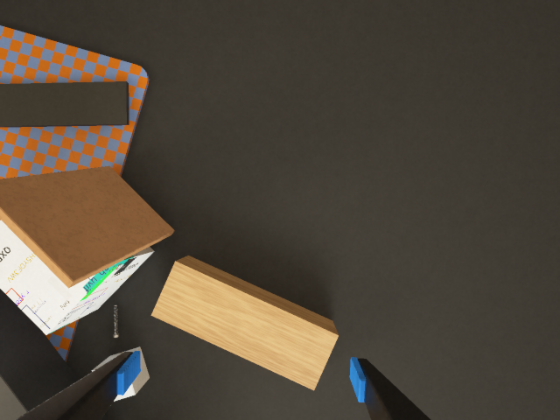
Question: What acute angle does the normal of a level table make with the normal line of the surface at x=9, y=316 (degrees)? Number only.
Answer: 90

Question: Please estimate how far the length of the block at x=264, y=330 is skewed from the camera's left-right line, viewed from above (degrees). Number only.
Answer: 24

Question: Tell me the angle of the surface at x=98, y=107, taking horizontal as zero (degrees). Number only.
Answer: 0

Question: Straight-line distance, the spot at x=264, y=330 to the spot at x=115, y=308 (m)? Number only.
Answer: 0.13

